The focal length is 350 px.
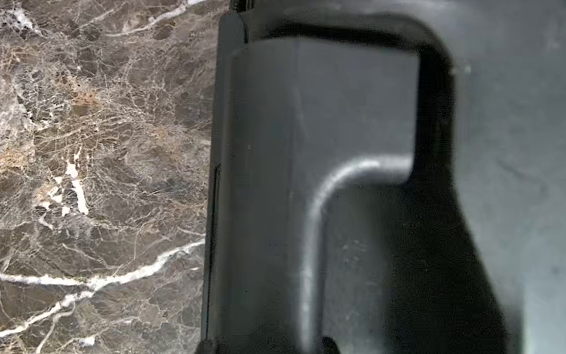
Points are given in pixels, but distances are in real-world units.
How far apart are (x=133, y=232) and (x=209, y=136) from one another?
9.2cm

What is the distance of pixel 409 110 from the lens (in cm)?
7.3

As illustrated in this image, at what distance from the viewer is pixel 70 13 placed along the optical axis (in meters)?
0.268

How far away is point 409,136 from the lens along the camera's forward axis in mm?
74

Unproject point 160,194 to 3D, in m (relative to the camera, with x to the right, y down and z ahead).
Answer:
(-0.097, 0.012, 0.268)

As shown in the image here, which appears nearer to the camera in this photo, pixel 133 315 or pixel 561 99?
pixel 561 99

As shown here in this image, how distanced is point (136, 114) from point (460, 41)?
0.251 m

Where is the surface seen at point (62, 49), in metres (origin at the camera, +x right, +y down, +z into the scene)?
(-0.181, -0.097, 0.266)

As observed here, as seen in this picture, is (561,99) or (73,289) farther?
(73,289)

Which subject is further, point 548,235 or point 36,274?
point 36,274

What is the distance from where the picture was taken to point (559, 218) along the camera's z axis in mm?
76

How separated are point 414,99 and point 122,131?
250mm

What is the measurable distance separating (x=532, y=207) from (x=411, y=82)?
35 mm

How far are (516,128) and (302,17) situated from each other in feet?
0.159

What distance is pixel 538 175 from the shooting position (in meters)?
0.075

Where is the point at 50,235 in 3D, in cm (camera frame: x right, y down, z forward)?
(-18.3, 4.2, 26.1)

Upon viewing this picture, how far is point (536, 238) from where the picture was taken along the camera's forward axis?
0.077m

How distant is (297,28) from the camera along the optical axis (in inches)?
2.93

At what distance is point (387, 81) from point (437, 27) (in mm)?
13

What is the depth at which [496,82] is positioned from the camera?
72 millimetres

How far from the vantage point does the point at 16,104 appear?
0.860 ft
